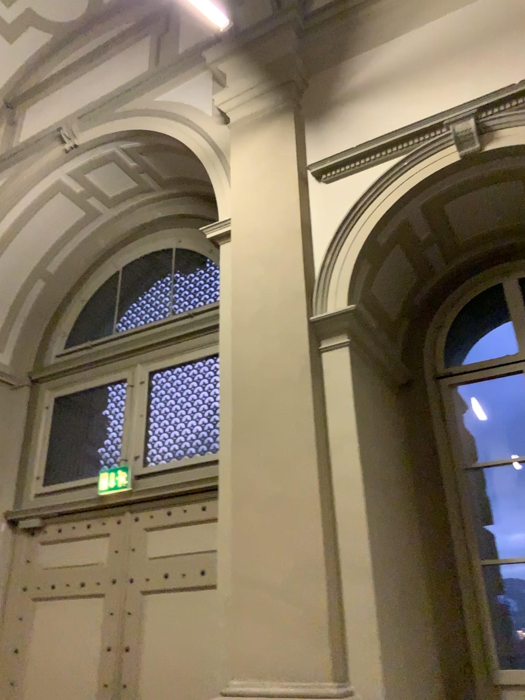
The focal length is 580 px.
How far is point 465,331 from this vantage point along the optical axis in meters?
4.55

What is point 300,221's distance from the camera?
12.7 feet

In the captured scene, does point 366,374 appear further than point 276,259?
No

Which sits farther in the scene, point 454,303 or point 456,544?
point 454,303

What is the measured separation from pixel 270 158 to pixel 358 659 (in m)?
3.15

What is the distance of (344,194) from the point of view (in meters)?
3.89

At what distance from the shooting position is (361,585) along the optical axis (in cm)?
281

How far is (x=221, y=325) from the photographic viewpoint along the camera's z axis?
12.5 feet

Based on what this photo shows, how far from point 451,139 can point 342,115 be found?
925 millimetres

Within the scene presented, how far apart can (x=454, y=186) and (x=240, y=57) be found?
7.02ft

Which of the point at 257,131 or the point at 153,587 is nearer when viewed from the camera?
the point at 257,131

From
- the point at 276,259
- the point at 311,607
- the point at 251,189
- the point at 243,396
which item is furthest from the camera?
the point at 251,189

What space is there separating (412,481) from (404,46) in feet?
9.83

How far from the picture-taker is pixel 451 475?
3.95 meters

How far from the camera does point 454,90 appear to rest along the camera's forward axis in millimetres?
3750

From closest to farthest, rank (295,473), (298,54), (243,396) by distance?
(295,473), (243,396), (298,54)

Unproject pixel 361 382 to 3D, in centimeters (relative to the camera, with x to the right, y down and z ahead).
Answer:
(58, 23, 338)

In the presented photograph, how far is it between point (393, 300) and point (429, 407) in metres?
0.79

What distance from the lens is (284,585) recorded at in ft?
9.52

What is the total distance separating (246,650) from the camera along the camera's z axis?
289cm

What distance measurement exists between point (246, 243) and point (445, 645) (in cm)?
277

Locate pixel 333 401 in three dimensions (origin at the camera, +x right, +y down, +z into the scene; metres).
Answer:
(0.40, 0.33, 3.23)

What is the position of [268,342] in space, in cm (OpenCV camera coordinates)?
(4, -1, 354)
